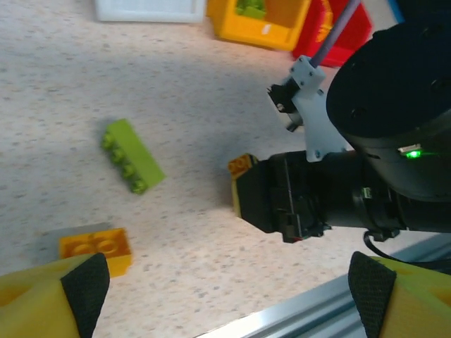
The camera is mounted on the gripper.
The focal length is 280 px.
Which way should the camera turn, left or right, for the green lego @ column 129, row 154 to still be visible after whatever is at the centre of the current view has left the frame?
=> Left
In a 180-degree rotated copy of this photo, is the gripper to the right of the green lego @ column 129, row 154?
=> No
